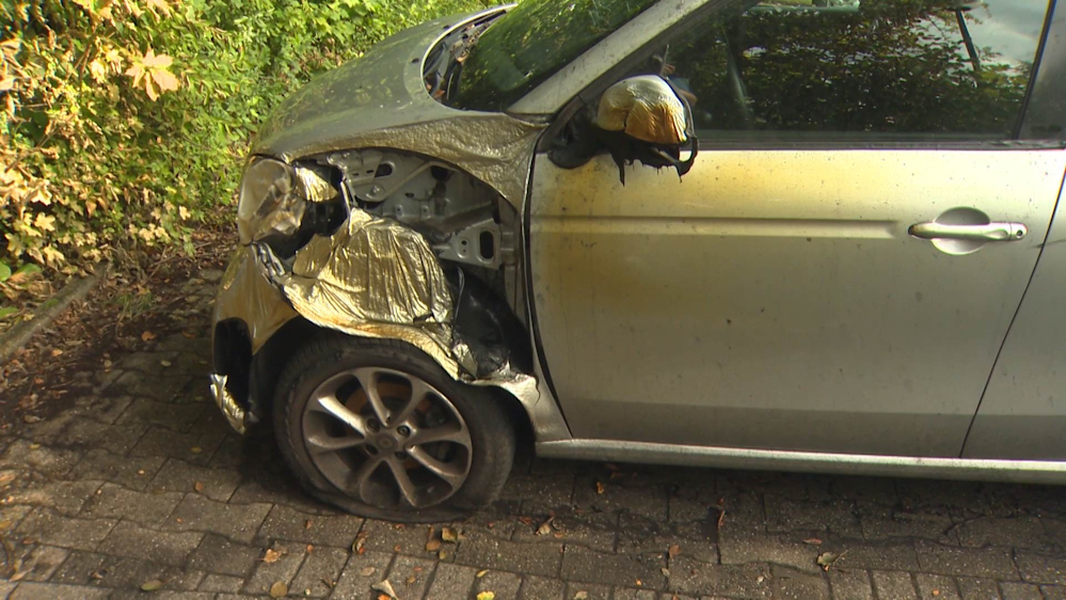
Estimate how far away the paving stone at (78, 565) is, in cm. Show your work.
Opposite edges: (58, 569), (107, 574)
Physical size ≈ 16.3 cm
Size in pixels = sqrt((107 - 58)^2 + (574 - 569)^2) = 49 px
Focal length ≈ 810 px
Distance from the camera = focal length * physical size / size in pixels = 810 * 16.3 / 49 = 269.4 cm
